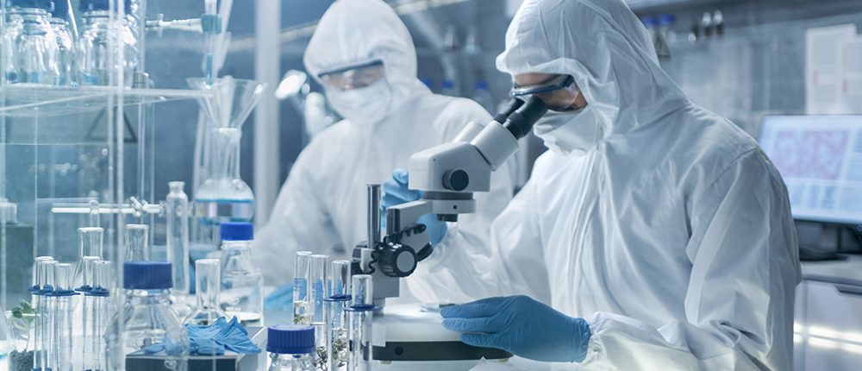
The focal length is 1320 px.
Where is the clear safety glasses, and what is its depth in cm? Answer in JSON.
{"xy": [552, 93], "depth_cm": 204.1}
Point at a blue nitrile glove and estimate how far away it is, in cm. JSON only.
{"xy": [520, 328], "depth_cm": 180.2}
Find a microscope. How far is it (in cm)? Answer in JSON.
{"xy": [414, 242], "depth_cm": 179.1}
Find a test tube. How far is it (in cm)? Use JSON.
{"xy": [302, 288], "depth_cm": 175.2}
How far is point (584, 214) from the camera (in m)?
2.128
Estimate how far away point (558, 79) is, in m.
2.023
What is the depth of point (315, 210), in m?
3.000
